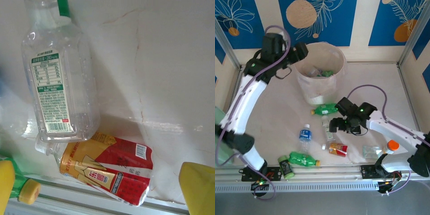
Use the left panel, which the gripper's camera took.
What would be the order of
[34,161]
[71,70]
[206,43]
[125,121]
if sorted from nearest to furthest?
[71,70]
[206,43]
[125,121]
[34,161]

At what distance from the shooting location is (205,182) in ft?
0.255

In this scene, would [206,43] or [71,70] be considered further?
[206,43]

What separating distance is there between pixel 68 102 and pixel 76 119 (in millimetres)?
17

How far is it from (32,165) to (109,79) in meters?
0.181

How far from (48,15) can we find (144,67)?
10.4cm

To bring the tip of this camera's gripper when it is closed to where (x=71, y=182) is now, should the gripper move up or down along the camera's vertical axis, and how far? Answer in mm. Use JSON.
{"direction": "down", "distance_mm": 77}

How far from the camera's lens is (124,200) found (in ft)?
0.580

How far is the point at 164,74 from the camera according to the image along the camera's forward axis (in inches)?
7.24

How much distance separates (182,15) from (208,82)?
6.9cm

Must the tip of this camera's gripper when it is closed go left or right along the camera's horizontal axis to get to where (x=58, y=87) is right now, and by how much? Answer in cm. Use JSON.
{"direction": "left", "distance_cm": 3.5}

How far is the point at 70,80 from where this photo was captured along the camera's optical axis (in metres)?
0.144

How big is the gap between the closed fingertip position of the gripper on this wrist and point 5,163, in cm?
4.7

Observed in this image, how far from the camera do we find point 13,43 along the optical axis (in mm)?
203

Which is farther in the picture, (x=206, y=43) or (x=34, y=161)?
(x=34, y=161)

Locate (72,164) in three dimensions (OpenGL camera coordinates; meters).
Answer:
(-0.035, -0.057, -0.174)

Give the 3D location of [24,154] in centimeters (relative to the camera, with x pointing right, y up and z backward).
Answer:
(-12.7, -7.2, -25.8)

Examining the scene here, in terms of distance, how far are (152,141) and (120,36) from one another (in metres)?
0.123

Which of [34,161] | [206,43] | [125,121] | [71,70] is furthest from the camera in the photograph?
[34,161]

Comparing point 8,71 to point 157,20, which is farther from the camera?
point 8,71

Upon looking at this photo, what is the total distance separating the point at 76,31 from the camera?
15.4 cm

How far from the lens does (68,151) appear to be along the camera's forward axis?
0.575ft

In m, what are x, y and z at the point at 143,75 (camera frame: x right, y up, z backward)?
(0.038, 0.034, -0.188)

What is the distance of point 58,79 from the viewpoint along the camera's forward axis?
0.143 m

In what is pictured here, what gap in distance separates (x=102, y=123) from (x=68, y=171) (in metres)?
0.069

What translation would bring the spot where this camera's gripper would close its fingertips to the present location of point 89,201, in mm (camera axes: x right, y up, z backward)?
(-22, -108, -170)

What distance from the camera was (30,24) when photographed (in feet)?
0.630
